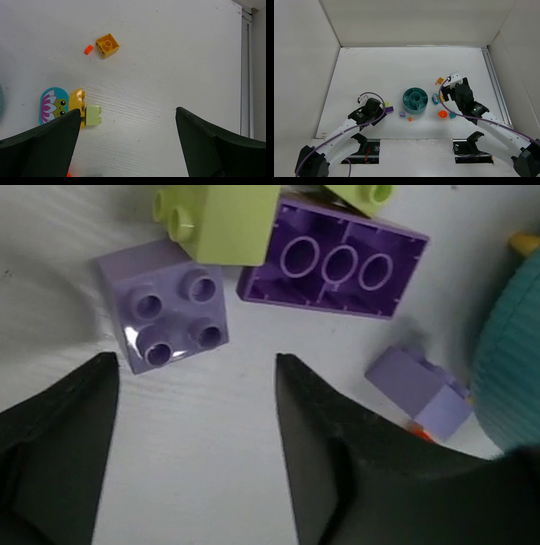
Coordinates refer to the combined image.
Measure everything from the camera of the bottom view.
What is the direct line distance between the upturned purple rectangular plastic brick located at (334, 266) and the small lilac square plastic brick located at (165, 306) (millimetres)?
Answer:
58 mm.
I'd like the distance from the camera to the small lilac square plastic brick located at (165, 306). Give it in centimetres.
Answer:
13.6 cm.
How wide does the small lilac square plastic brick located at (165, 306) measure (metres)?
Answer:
0.032 m.
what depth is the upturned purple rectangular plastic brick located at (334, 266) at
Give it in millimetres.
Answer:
159 mm.
